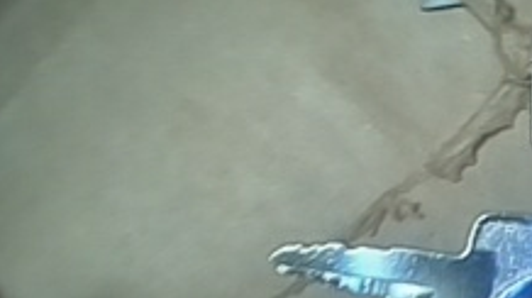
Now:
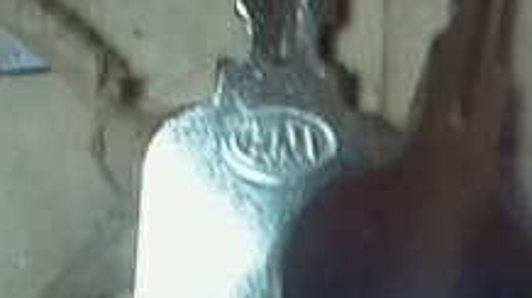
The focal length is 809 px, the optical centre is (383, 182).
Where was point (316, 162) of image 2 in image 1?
out of view
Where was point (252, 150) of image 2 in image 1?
out of view
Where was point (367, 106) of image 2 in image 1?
out of view
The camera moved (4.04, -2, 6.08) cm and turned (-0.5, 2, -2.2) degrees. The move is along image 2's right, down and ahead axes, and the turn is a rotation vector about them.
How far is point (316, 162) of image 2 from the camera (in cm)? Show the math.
Match in image 1: out of view, so can't triangulate
Estimated depth ≈ 7.0 cm
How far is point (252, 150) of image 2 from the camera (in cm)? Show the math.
Match in image 1: out of view, so can't triangulate
Estimated depth ≈ 7.0 cm
